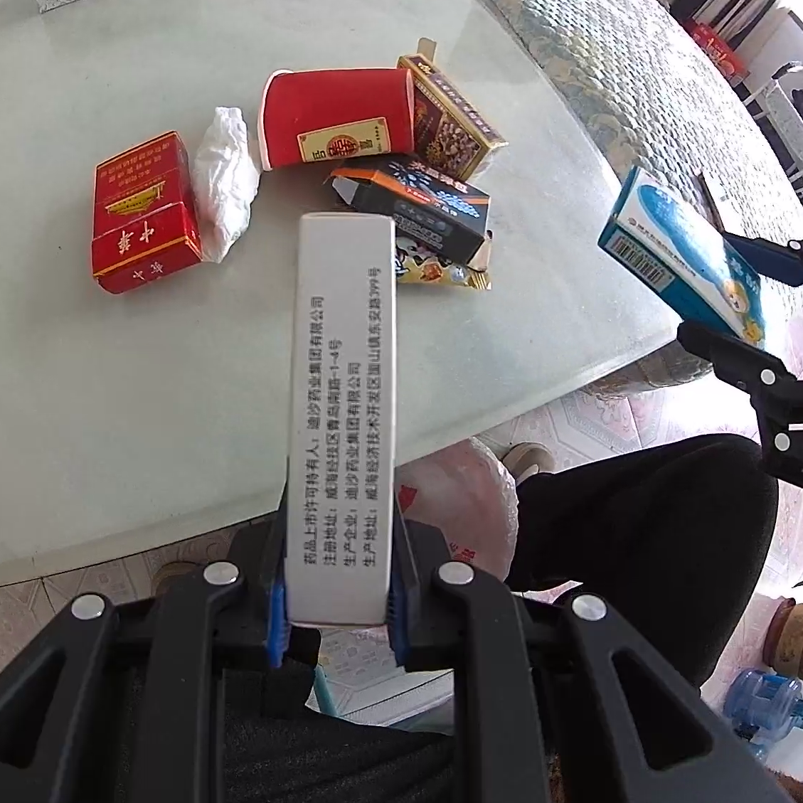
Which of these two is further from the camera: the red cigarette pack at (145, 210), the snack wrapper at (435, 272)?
The snack wrapper.
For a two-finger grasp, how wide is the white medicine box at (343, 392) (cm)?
1.9 cm.
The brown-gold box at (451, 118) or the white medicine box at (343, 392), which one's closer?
The white medicine box.
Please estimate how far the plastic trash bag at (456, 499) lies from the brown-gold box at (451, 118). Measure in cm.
47.7 cm.
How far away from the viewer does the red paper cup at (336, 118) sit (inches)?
8.1 in.
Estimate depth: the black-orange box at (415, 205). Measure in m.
0.217 m.
